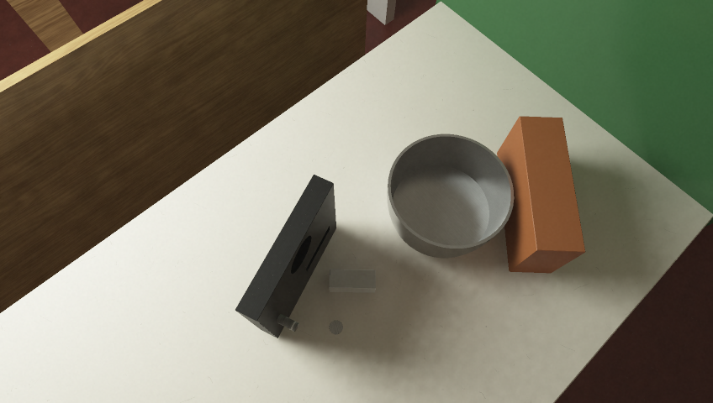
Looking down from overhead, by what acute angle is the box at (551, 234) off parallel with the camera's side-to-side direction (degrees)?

88

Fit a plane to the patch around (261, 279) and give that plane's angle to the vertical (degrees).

90

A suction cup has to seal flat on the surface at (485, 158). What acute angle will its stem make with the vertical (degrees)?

87

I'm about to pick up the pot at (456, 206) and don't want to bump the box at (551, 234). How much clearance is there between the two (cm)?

1

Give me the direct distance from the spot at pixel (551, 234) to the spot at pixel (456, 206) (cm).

17

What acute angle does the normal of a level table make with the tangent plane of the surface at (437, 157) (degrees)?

10

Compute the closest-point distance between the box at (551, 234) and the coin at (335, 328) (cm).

28

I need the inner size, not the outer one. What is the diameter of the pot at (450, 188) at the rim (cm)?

18

